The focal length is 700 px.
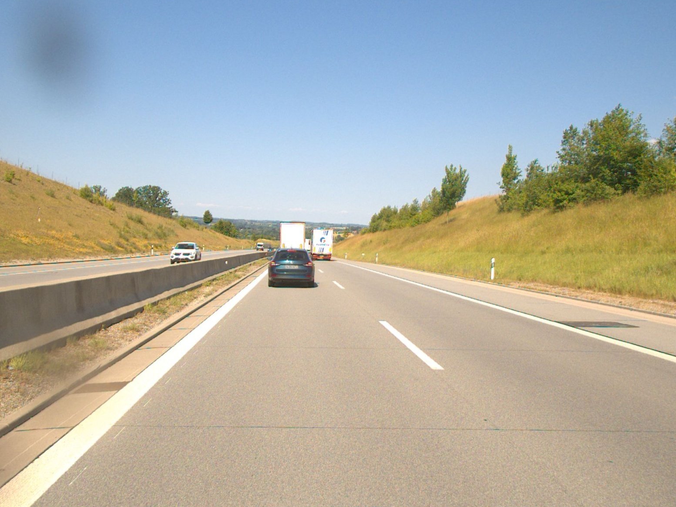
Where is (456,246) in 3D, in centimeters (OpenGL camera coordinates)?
(986, 59, -5925)

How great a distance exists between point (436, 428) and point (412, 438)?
0.39 meters

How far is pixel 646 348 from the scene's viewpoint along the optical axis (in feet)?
37.8

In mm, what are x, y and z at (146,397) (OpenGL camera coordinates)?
(-1959, -1405, -7146)

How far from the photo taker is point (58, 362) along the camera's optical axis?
829 centimetres

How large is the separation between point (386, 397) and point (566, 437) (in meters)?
1.99

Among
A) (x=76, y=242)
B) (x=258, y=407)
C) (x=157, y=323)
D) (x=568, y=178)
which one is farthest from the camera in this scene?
(x=76, y=242)

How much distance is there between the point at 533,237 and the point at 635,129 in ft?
30.9

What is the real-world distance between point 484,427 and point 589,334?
7.79m

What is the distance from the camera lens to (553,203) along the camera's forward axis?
5225cm

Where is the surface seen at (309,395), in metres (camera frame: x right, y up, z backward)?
(-0.30, -1.40, -7.28)

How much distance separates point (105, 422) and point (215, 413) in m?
1.00

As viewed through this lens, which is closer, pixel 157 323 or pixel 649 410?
pixel 649 410

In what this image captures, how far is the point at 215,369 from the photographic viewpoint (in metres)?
8.72

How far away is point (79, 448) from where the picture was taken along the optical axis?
17.2 ft

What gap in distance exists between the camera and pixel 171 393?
7.33 m

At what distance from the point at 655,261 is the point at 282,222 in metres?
49.7

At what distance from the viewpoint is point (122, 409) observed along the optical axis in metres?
6.55

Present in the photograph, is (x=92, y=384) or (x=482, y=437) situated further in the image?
(x=92, y=384)

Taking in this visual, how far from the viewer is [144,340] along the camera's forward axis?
1130 cm

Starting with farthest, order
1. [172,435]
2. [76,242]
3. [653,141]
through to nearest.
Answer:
[76,242] → [653,141] → [172,435]

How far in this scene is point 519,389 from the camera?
25.6 ft

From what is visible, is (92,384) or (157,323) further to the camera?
(157,323)
